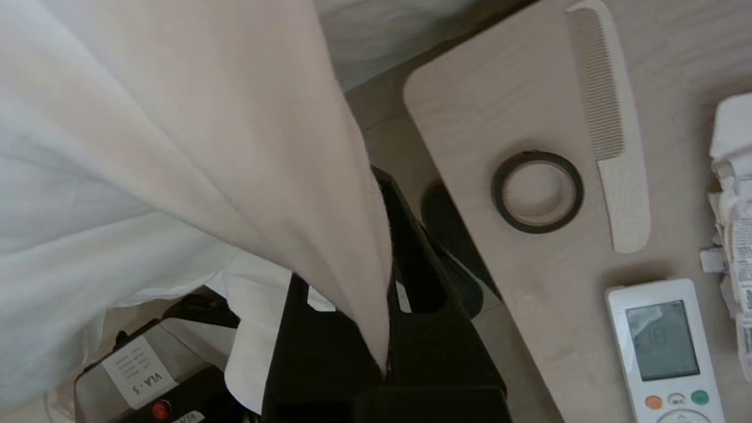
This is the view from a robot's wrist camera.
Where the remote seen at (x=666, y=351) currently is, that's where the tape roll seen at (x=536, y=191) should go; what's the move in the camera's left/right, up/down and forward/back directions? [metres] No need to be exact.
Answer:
right by 0.10, down by 0.12, forward by 0.01
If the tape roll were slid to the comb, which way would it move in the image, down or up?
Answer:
up
